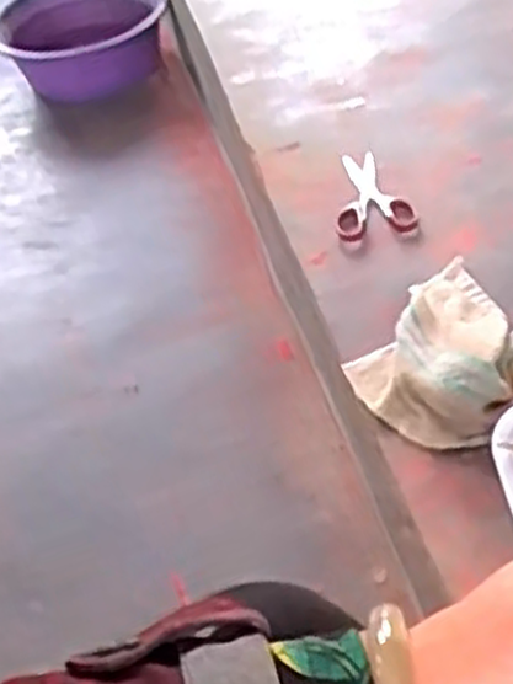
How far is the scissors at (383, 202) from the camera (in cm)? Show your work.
Edges: (348, 155), (348, 242)
Actual size across the line of sight ≈ 9.5 cm
Apparent size = 242 − 155 = 87 px
Focal length ≈ 970 px
Distance from the camera = focal length × actual size / apparent size = 970 × 9.5 / 87 = 105.9 cm
